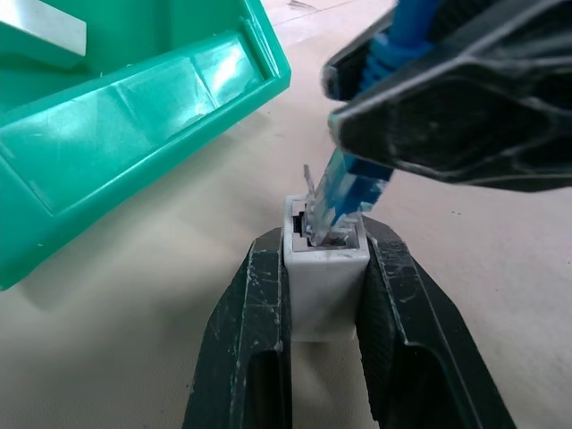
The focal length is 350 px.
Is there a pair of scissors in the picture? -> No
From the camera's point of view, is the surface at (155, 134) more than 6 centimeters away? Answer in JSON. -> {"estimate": true}
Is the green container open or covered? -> Open
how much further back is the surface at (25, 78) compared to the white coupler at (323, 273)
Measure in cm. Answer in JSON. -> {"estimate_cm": 7.1}
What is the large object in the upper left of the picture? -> A green plastic bin
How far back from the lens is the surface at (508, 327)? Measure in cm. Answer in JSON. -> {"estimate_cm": 9.7}
